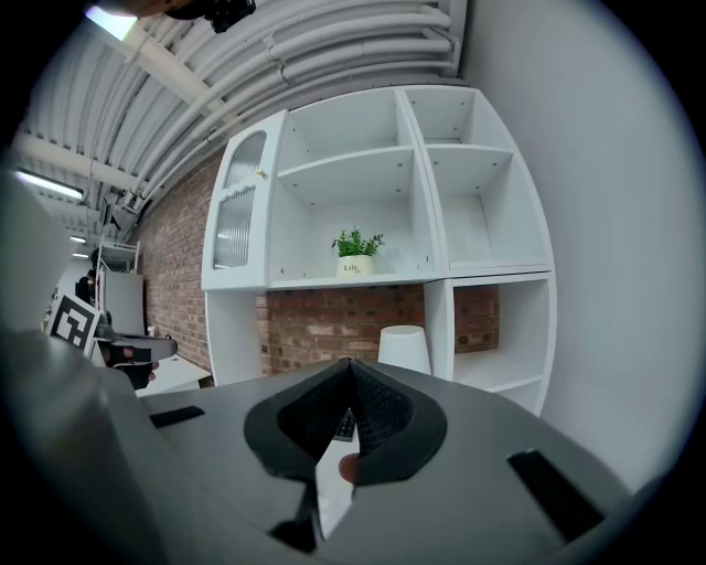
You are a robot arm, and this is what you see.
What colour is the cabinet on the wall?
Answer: White.
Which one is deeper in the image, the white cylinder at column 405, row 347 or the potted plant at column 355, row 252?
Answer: Looks like the potted plant.
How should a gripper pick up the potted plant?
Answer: Grip the pot gently, keeping it upright.
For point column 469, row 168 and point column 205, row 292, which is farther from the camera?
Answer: Point column 205, row 292 is farther.
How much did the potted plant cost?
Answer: The photo can't show what the potted plant cost, so I can't tell.
